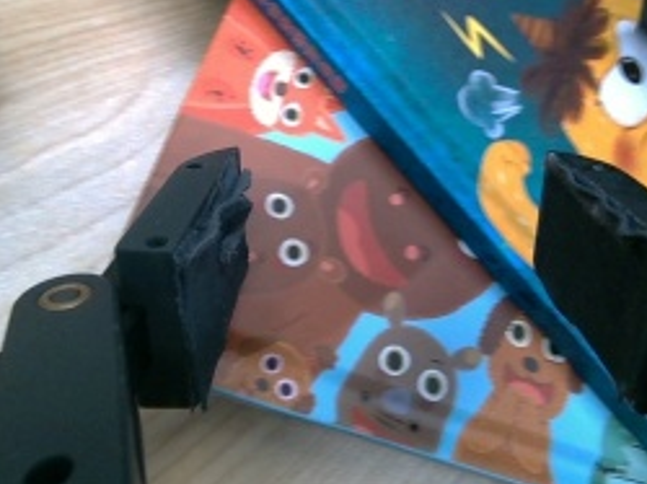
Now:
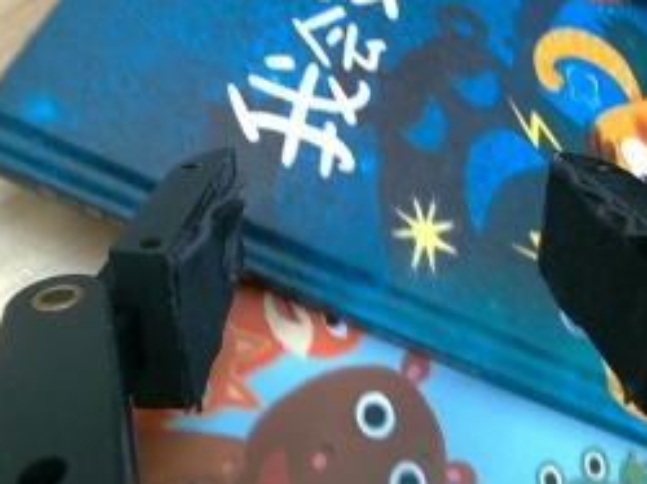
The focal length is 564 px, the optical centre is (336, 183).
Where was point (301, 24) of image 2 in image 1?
out of view
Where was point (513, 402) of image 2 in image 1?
hidden
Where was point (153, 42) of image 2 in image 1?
out of view
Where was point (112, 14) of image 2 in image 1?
out of view
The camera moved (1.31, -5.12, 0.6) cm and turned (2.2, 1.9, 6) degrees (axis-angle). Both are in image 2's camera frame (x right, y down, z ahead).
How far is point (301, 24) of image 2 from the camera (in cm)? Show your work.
Match in image 1: out of view, so can't triangulate
Estimated depth ≈ 14.9 cm
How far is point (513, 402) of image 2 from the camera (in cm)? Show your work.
Match in image 1: hidden, so can't triangulate
Estimated depth ≈ 13.8 cm
